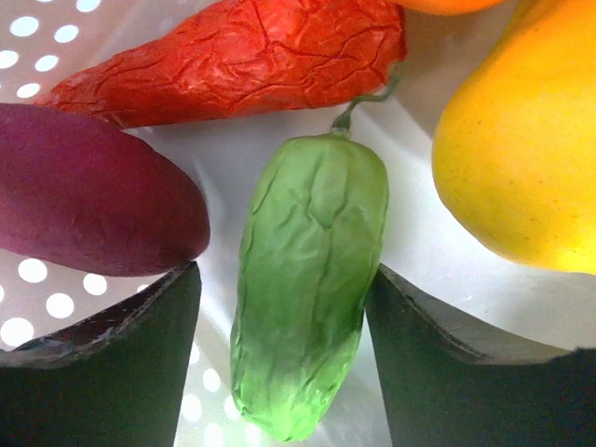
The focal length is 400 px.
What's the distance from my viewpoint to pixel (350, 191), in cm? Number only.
10.3
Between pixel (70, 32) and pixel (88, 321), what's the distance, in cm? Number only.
10.6
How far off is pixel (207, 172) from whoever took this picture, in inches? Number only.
6.2
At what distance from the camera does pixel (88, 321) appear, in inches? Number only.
3.5
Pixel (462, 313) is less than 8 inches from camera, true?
Yes
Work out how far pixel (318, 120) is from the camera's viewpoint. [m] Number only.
0.139
